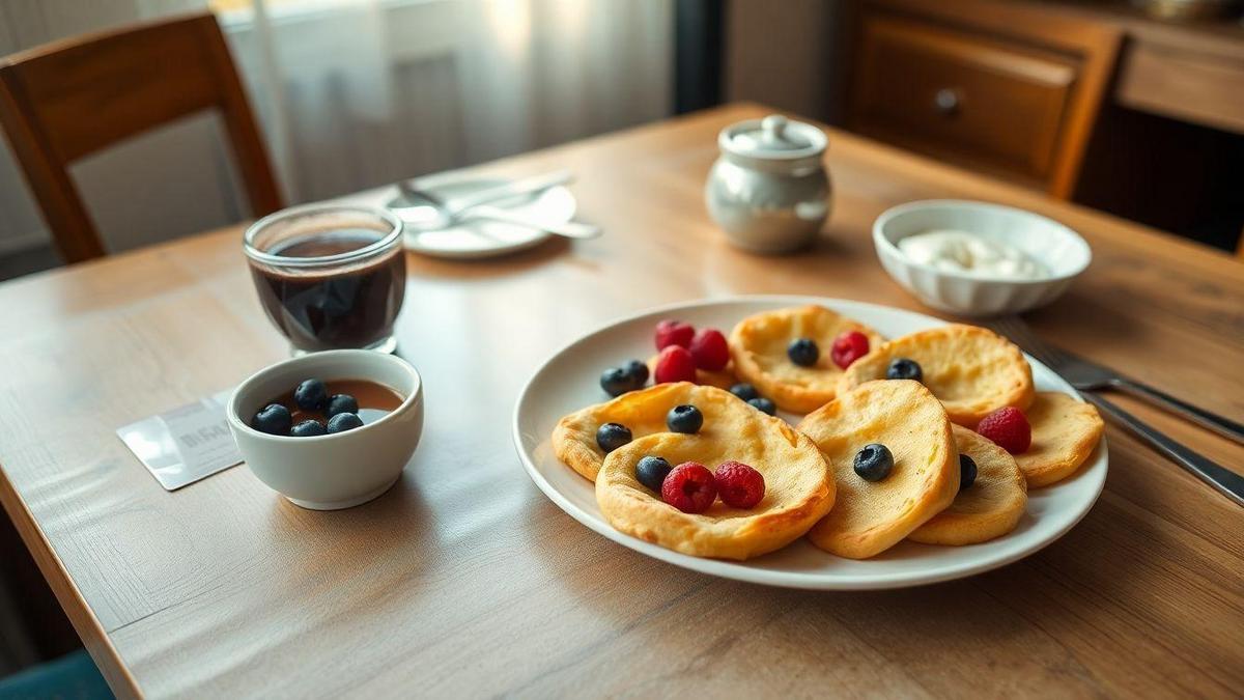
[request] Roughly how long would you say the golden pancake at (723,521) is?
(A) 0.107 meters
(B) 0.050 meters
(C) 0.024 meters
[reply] (A)
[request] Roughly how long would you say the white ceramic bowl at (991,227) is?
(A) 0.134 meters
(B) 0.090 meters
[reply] (A)
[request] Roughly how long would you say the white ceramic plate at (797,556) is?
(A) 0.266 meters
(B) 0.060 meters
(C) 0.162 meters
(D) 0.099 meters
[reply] (A)
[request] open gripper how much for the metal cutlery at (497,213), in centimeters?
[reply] 2.5 centimeters
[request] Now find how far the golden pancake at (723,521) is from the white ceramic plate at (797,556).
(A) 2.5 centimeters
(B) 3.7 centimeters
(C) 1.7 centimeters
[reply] (B)
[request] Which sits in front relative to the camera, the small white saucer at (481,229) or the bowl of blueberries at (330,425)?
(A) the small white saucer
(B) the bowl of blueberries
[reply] (B)
